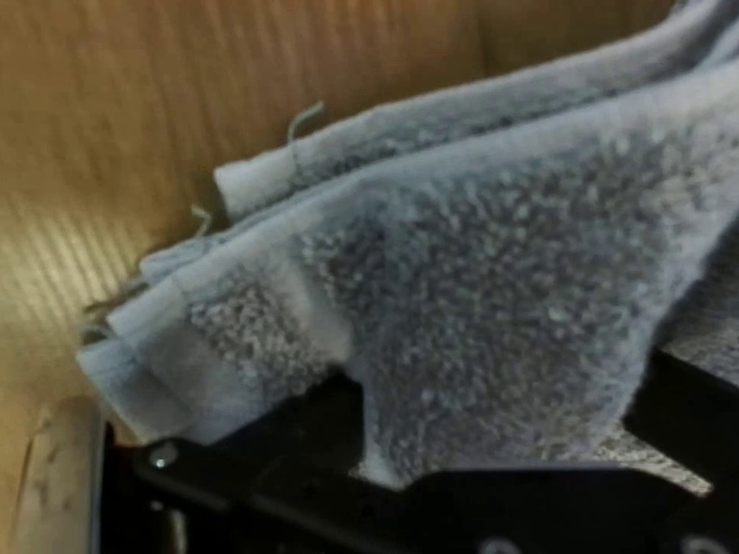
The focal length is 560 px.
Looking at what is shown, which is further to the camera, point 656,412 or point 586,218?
point 656,412

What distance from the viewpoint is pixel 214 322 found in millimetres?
121

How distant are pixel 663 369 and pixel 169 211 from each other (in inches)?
4.66

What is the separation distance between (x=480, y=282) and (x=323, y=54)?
5.6cm

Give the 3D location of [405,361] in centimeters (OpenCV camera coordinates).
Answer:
(0.8, 1.9, 13.0)

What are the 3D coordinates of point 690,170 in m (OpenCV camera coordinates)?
(0.061, -0.020, 0.108)

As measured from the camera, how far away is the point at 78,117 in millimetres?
108

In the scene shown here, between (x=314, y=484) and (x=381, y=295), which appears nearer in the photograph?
(x=314, y=484)

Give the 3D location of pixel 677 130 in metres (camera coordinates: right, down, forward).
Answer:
(0.057, -0.027, 0.105)

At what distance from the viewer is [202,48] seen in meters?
0.106

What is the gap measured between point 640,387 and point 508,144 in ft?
0.255

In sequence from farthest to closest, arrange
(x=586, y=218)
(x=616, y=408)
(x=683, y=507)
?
(x=616, y=408), (x=586, y=218), (x=683, y=507)

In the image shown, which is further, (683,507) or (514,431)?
(514,431)

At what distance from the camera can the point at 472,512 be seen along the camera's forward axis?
76 mm

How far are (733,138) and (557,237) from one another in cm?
3.7

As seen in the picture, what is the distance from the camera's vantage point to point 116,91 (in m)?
0.107

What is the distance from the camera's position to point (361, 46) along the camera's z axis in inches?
4.33

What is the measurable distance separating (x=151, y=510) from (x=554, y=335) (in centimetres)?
8.6

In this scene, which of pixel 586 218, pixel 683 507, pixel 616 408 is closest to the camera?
pixel 683 507

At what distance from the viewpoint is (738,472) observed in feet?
0.286

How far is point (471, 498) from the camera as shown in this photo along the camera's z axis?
3.16 inches

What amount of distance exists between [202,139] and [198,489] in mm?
66

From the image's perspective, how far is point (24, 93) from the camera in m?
0.104
